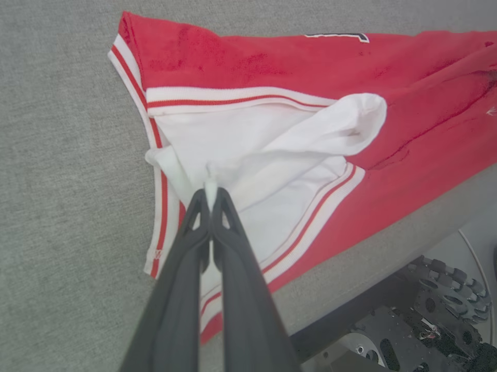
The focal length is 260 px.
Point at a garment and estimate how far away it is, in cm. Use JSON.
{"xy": [236, 84], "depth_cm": 19.0}
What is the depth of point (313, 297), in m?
0.193
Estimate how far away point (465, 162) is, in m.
0.244
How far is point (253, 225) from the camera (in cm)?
17.7
